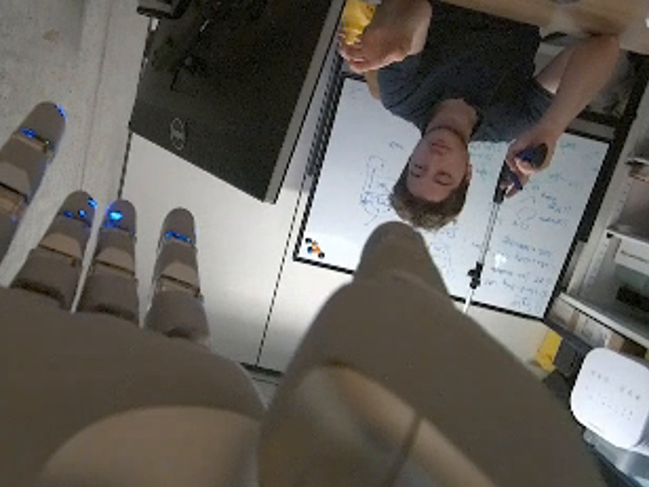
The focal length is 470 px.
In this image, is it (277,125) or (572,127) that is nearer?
(277,125)

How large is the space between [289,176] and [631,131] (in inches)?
59.82

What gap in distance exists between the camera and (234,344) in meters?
2.493

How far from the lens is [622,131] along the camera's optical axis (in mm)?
2514

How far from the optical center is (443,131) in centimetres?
145.3

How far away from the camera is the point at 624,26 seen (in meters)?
1.262

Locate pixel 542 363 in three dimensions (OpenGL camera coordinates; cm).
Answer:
(106.0, -56.0, -285.9)

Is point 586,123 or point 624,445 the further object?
point 586,123

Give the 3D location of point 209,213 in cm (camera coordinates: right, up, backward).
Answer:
(-57.8, 13.4, -225.3)

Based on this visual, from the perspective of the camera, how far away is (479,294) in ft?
8.298

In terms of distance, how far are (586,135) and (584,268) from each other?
1.986 ft

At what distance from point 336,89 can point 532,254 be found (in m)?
1.209

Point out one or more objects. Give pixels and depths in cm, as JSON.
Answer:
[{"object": "dark monitor", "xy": [243, 68], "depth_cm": 85.0}]

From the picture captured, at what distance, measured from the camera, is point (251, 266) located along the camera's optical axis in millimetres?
2384

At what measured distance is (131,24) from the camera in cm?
165.0

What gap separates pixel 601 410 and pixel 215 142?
2.073 m

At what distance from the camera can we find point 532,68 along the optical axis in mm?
1471

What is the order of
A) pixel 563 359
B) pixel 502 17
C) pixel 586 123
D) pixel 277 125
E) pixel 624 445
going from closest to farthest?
pixel 277 125 < pixel 502 17 < pixel 624 445 < pixel 586 123 < pixel 563 359
